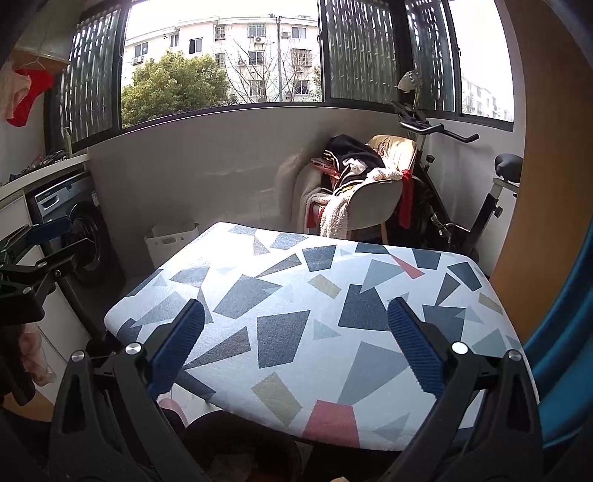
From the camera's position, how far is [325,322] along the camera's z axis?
43.3 centimetres

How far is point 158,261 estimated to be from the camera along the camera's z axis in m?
1.17

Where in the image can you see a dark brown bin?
(237, 441)

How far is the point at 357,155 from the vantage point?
1.12m

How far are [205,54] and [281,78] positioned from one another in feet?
1.90

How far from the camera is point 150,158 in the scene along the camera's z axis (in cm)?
109.3

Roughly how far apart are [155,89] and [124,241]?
1.05m

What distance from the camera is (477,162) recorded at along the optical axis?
0.99 metres

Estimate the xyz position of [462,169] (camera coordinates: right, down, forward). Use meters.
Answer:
(1.051, -0.433, 1.123)

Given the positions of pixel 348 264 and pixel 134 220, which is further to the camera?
pixel 134 220

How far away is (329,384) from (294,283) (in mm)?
278

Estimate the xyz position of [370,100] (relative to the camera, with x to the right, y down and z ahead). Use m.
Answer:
(0.583, -1.080, 1.498)

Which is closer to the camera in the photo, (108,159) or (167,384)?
(167,384)

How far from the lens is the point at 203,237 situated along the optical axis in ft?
2.51

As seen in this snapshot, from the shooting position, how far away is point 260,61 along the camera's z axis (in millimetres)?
1209

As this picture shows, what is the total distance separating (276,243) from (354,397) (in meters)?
0.53

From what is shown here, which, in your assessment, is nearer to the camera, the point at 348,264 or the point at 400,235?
the point at 348,264

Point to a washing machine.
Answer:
(85, 232)

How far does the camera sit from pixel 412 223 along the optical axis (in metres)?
1.22
